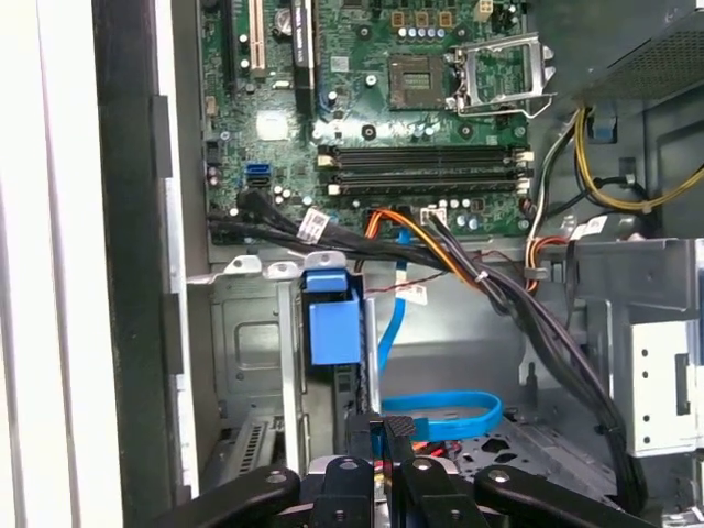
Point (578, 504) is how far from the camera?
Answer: 9.6 cm
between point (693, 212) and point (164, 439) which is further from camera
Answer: point (693, 212)
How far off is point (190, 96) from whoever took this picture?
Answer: 27.9 cm
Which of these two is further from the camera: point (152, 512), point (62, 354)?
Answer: point (62, 354)
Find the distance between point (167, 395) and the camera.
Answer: 16.7 cm
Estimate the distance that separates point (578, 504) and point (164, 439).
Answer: 13.9 cm
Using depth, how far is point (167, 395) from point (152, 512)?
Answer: 4.4 cm
